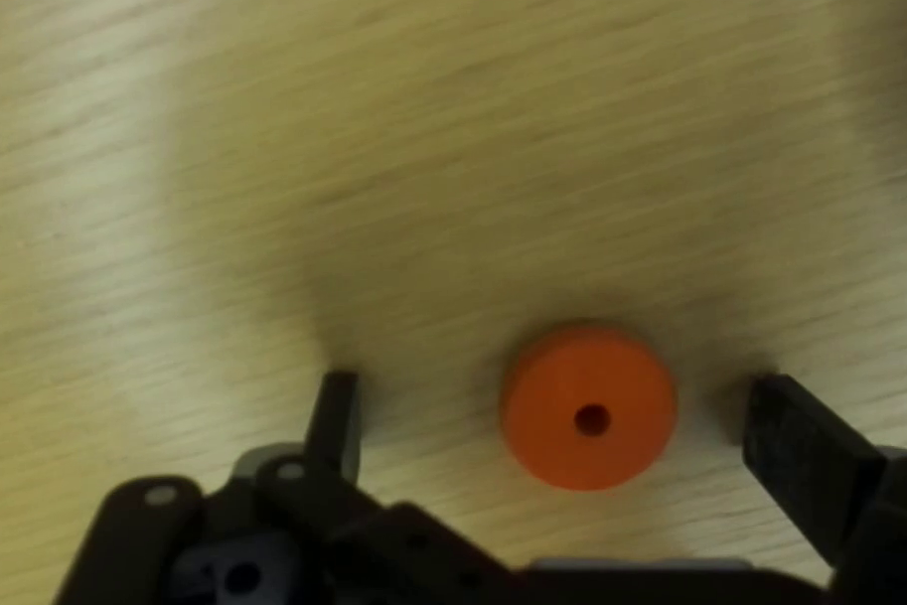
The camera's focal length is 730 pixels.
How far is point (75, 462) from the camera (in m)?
0.167
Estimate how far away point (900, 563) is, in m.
0.088
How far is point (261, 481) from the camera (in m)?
0.112
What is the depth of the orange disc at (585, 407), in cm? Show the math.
Real span ≈ 3.6 cm
Edge pixels: (511, 370), (664, 447)
Span in the image = sqrt((664 - 511)^2 + (447 - 370)^2) = 171 px
Distance from the camera = focal length * real span / span in the image = 730 * 3.6 / 171 = 15.4 cm
